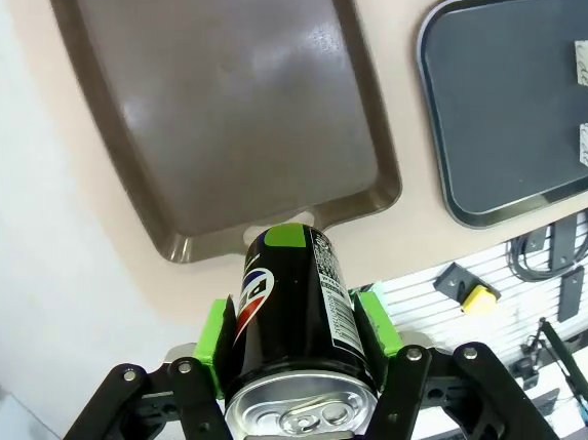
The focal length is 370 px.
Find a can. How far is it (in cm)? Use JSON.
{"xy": [300, 381], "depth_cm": 9.5}
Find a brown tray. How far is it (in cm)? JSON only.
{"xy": [229, 83], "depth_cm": 34.8}
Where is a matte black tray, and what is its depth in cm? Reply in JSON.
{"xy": [507, 102], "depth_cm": 35.2}
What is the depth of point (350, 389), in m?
0.097
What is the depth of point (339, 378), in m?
0.095
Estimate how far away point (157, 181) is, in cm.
39.9
